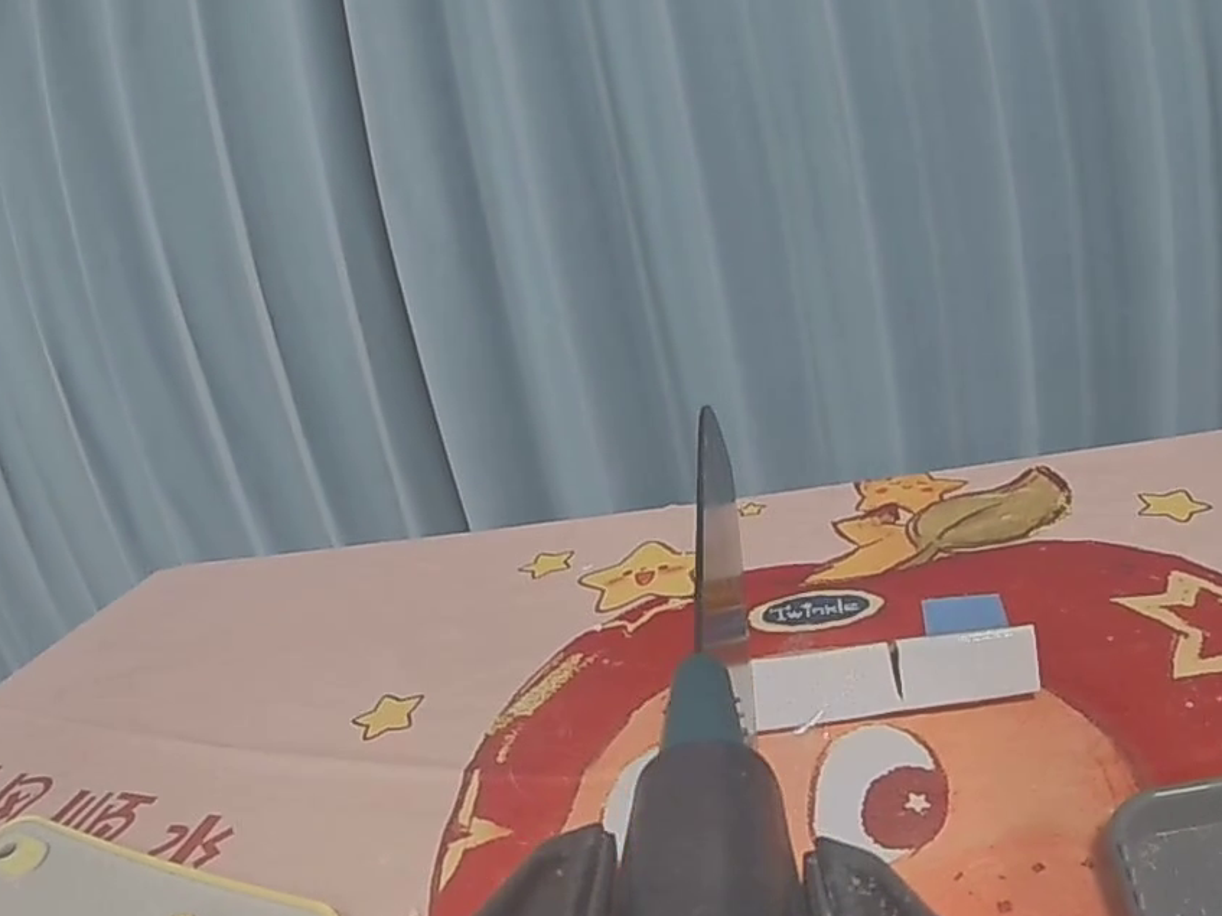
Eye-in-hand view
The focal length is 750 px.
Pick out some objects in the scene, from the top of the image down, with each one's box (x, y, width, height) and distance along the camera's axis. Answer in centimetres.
1. white rectangular block: [896, 626, 146, 85]; 27.7 cm
2. white rectangular block: [749, 643, 151, 88]; 28.7 cm

